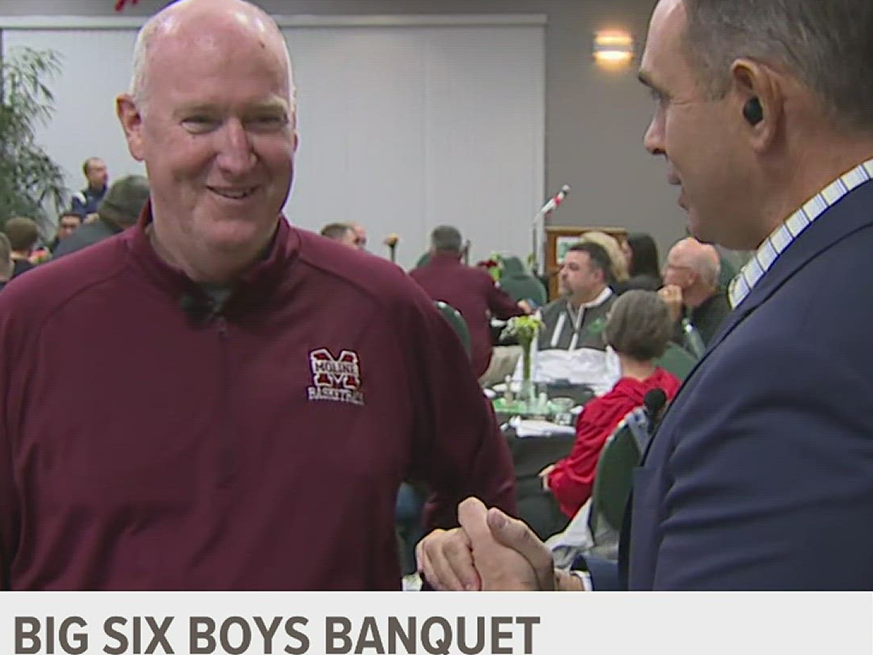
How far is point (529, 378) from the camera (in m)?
5.234
